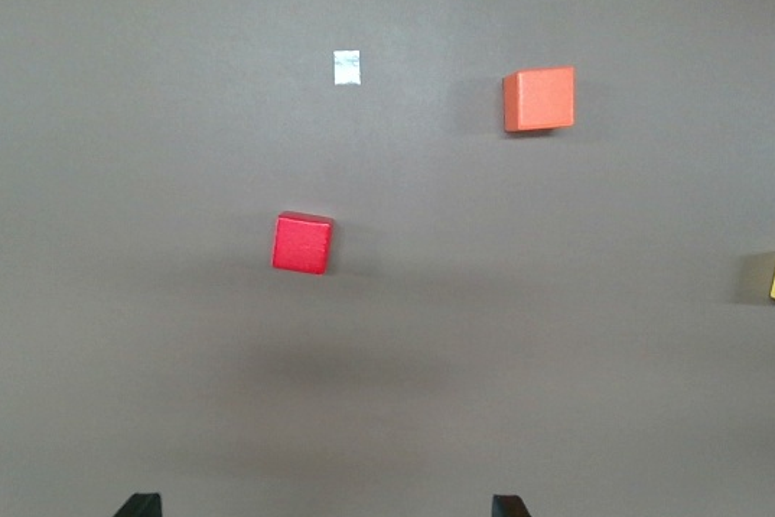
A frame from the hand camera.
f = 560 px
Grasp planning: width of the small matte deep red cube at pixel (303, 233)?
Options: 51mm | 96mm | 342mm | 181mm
51mm
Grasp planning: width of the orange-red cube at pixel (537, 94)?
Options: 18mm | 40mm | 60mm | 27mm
60mm
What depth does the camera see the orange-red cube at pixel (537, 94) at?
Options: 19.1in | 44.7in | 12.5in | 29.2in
19.1in
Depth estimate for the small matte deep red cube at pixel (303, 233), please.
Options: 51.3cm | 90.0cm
51.3cm
